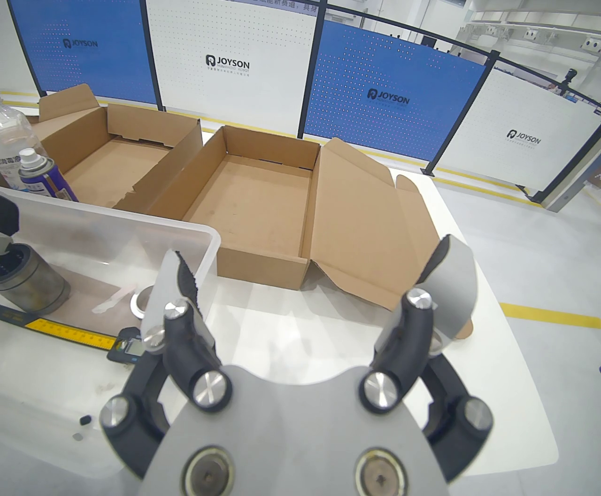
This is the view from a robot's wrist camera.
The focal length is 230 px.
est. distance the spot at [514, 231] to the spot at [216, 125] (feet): 9.8
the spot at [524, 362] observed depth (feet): 0.9
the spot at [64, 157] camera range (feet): 1.2
